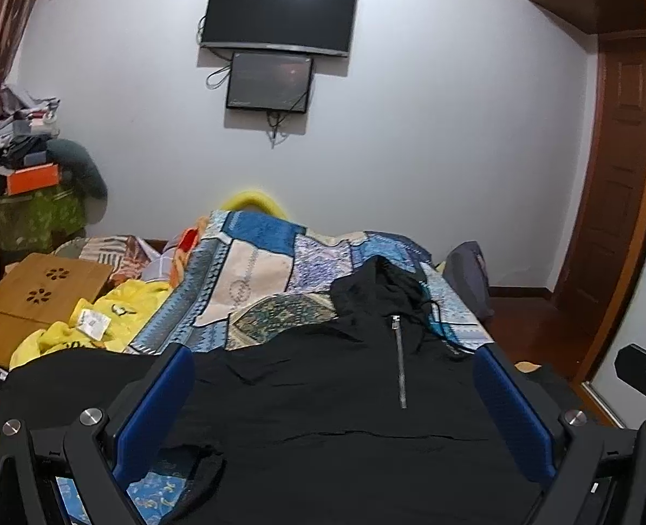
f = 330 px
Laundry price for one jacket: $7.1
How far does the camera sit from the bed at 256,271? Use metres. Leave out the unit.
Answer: 0.78
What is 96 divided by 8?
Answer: It is 12.
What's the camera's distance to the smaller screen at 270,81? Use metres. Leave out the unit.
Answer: 1.34
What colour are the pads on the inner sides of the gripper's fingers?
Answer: The pads on the gripper's fingers are blue.
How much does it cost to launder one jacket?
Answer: $7.1
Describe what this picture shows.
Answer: A black jacket with a zip at the neck is spread out over a patchwork-patterned cover in a bedroom, with two dark screens on the wall behind and a gripper's fingers in the foreground.
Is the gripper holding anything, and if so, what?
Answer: The gripper's fingers are wide open and don't appear to be holding anything.
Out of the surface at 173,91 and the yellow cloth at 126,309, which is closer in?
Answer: yellow cloth at 126,309
